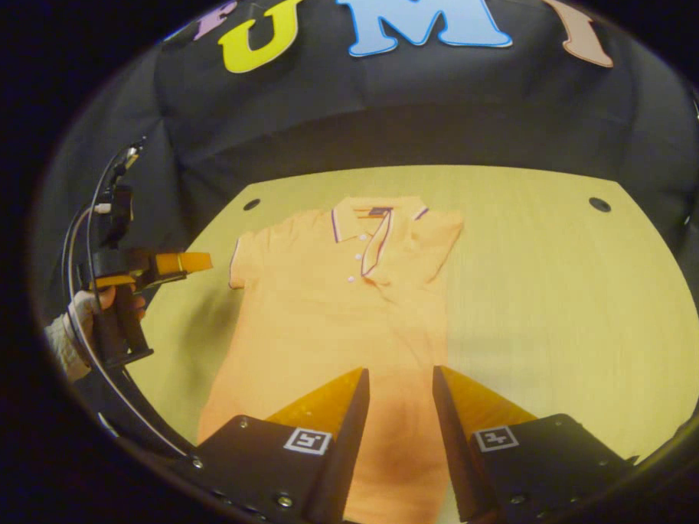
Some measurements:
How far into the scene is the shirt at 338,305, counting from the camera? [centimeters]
That's 29.3 cm.
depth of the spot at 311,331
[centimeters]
27.3 cm, roughly.
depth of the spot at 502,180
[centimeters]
About 41.5 cm from the camera.
